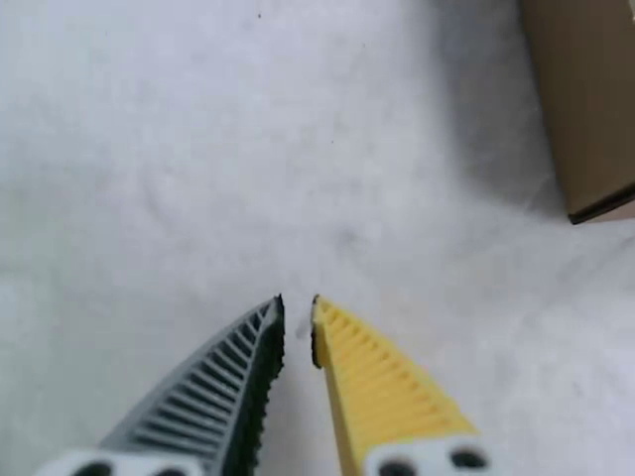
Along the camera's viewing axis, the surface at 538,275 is 0.167 meters out.
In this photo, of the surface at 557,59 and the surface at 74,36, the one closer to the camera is the surface at 557,59.
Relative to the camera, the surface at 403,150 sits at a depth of 0.181 meters.
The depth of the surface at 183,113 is 0.188 meters.
